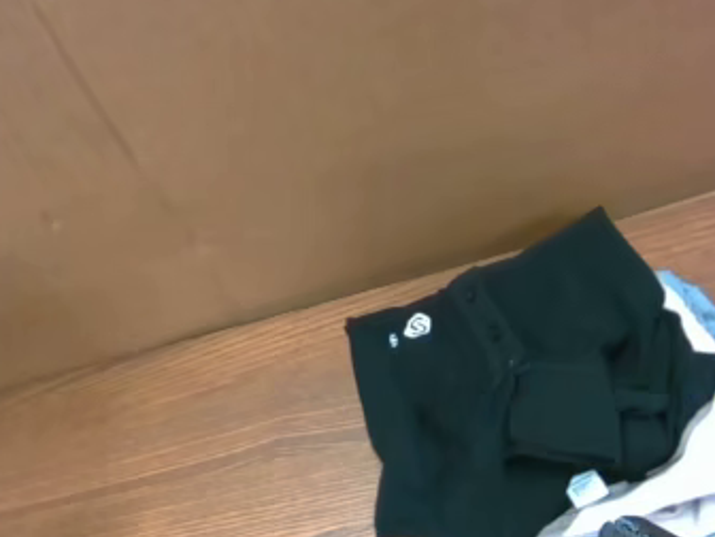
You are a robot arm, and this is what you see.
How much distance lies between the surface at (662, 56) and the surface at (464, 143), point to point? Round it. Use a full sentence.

A straight line from the surface at (662, 56) to the surface at (464, 143) would be 17 centimetres long.

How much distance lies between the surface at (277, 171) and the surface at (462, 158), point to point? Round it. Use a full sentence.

A straight line from the surface at (277, 171) to the surface at (462, 158) would be 17 centimetres long.

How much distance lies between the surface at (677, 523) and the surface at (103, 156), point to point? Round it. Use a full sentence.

A straight line from the surface at (677, 523) to the surface at (103, 156) would be 53 centimetres long.

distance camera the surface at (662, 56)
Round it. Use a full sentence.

The surface at (662, 56) has a depth from the camera of 62 centimetres.

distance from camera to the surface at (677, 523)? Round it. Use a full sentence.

The camera sees the surface at (677, 523) at a depth of 53 centimetres.

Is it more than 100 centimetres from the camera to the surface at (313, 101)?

No.

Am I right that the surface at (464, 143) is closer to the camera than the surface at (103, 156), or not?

No.

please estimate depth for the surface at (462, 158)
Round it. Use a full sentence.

From where the picture was taken, the surface at (462, 158) is about 67 centimetres away.

